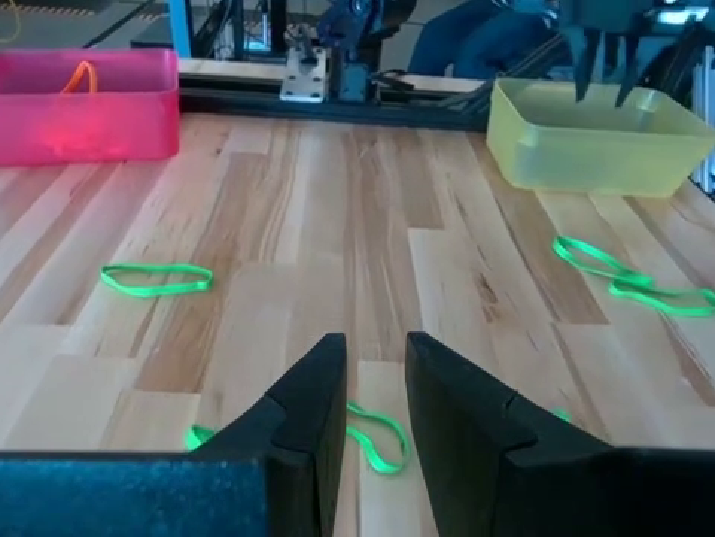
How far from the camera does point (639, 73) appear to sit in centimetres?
42.3

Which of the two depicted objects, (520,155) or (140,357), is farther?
(520,155)

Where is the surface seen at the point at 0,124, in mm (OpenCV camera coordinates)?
(-302, -122, 392)

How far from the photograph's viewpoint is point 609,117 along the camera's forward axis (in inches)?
21.50

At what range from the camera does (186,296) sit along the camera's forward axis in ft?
1.051

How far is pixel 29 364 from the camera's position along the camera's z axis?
265mm

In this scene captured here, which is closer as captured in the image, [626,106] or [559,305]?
[559,305]

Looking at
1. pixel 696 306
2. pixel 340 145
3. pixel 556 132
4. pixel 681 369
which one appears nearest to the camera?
pixel 681 369

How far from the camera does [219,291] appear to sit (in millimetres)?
327

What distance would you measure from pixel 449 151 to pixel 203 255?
0.976 ft

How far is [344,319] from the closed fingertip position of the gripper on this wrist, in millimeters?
209

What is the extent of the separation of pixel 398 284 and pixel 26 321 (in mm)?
244

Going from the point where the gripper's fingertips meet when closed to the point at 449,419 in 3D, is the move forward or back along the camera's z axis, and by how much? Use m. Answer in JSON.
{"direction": "back", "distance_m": 0.033}

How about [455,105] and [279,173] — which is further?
[455,105]

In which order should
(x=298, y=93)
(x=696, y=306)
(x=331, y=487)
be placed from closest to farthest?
(x=331, y=487)
(x=696, y=306)
(x=298, y=93)

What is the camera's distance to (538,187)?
0.474m

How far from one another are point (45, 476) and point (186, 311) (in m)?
0.290

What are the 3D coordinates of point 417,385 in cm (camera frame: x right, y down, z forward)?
(1.1, 2.2, 9.2)

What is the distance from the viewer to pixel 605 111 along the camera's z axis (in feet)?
1.785

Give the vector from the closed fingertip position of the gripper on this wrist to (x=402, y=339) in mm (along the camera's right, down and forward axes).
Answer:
(23, 25, 200)

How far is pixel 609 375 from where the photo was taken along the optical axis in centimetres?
30.3

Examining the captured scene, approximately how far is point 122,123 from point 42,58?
0.139 m

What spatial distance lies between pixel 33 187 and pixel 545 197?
0.461m

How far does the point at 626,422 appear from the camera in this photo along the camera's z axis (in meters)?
0.277

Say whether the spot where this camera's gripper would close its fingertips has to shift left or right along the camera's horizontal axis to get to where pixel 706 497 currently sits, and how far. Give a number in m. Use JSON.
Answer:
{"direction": "right", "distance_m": 0.021}

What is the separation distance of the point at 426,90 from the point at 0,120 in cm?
45.3

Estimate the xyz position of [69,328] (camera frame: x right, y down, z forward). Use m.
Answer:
(-0.178, 0.037, 0.288)
